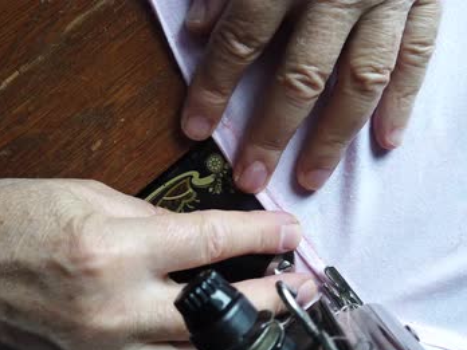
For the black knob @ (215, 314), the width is 21 millimetres.
